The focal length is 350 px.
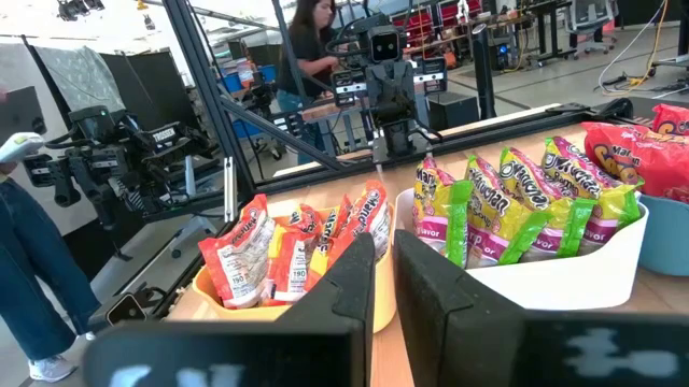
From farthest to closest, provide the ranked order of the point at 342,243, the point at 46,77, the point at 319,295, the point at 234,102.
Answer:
the point at 46,77 → the point at 234,102 → the point at 342,243 → the point at 319,295

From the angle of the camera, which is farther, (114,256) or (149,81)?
(149,81)

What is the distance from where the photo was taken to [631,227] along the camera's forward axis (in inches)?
9.88

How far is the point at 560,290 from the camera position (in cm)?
28.2

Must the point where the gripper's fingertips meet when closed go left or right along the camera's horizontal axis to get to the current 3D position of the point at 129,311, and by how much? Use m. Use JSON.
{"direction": "left", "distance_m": 0.265}

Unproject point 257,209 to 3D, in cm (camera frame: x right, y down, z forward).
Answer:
(-10.2, 1.9, 41.4)

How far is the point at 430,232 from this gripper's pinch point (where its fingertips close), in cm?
20.5

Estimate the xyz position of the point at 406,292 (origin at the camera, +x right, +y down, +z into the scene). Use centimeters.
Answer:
(1.5, 2.5, 8.8)

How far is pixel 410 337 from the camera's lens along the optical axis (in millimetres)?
85

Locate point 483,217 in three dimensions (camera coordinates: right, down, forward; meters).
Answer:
(0.119, 0.021, 0.301)

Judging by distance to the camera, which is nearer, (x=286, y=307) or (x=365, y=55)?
(x=286, y=307)

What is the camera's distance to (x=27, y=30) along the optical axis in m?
2.760

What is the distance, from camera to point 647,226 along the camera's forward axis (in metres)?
0.290

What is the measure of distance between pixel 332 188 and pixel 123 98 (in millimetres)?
3242

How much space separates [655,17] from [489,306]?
17.042 ft

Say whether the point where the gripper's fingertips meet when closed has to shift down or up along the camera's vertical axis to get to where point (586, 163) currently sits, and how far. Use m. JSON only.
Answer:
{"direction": "up", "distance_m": 0.044}

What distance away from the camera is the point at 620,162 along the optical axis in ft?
1.035

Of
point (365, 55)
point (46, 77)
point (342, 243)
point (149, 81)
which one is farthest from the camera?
point (149, 81)

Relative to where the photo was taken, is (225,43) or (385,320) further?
(225,43)

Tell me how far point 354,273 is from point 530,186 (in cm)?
28.7

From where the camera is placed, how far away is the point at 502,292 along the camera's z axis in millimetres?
292

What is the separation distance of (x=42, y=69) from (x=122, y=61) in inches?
25.51

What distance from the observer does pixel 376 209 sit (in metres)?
0.343

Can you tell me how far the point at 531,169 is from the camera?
0.336 m

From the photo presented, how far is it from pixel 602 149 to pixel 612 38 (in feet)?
18.044

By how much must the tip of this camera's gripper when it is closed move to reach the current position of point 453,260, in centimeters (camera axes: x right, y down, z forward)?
(8.2, 3.9, 19.1)

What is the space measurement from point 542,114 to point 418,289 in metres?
0.795
